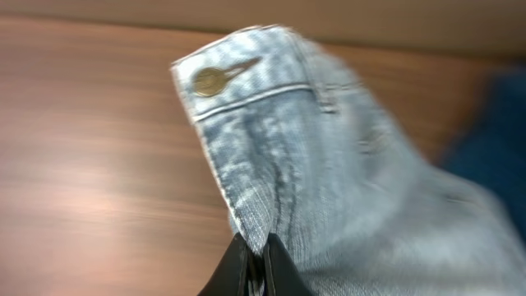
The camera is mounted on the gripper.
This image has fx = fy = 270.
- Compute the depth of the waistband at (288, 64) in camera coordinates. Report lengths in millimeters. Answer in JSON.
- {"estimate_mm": 342}
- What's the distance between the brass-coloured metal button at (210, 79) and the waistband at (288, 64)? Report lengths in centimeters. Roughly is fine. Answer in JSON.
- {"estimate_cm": 10}
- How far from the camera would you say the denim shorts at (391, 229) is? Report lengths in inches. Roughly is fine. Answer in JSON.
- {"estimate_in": 11}
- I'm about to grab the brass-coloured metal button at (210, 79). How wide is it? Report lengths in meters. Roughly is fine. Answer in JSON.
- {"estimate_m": 0.04}
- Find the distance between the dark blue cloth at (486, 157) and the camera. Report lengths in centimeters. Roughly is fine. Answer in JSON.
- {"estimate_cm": 31}
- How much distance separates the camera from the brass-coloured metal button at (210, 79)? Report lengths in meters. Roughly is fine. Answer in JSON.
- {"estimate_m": 0.34}
